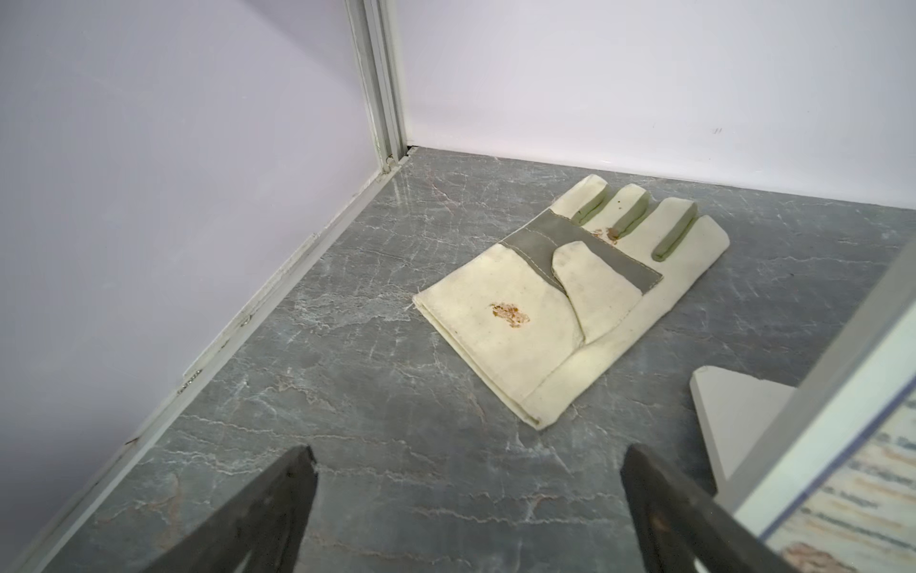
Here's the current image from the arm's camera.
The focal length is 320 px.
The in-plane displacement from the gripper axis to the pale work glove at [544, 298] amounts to 6.4 centimeters to the right and 3.5 centimeters down.
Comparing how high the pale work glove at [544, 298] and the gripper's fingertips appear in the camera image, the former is higher.
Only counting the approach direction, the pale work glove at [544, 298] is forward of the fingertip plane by 15.5 centimeters.
